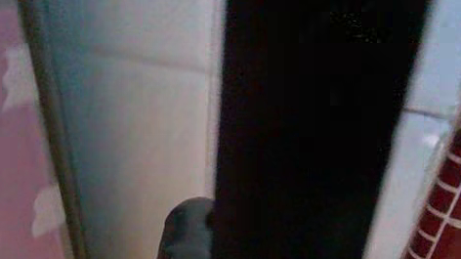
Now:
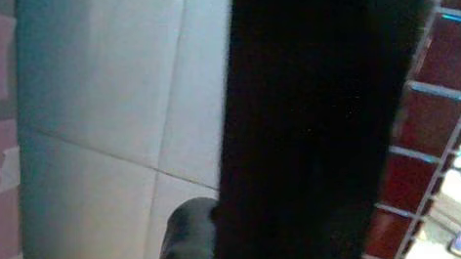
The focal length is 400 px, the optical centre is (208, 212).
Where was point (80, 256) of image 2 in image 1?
[136, 193]
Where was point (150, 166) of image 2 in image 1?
[199, 68]
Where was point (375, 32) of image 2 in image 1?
on the gripper
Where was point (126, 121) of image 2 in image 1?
[163, 11]
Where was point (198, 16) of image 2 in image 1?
out of view
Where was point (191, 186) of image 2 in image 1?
hidden
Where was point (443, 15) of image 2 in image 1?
out of view
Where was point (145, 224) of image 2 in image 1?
[200, 146]
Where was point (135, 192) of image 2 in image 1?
[184, 106]
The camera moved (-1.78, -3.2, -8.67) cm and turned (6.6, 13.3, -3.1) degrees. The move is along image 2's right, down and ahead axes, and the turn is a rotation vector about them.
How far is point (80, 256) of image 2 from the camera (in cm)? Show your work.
Same point in image 1: (136, 193)
Lens distortion: small
Without the rotation = (136, 193) rotated by (-6.6, -13.3, 3.1) degrees = (34, 233)
Parallax in x = 34 - 80 = -46 px
Pixels from centre = 34 - 208 = -174 px
Depth = (focal length * move right - pixels from centre * move ahead) / parallax = (400 * (-1.78) - (-174) * (-8.67)) / (-46) = (-712 - 1508.58) / (-46) = -2220.58 / (-46) = 48.3 cm
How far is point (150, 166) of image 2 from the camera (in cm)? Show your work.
Same point in image 1: (199, 68)
Lens distortion: small
Without the rotation = (199, 68) rotated by (-6.6, -13.3, 3.1) degrees = (112, 112)
Parallax in y = 112 - 166 = -54 px
Pixels from centre = 112 - 212 = -100 px
Depth = (focal length * move down - pixels from centre * move ahead) / parallax = (400 * (-3.2) - (-100) * (-8.67)) / (-54) = (-1280 - 867) / (-54) = -2147 / (-54) = 39.8 cm
